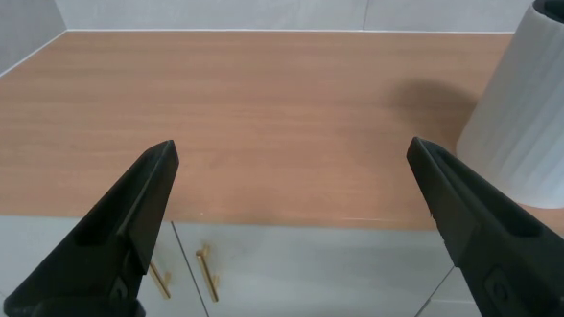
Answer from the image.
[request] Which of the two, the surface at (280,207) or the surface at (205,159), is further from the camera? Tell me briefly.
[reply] the surface at (205,159)
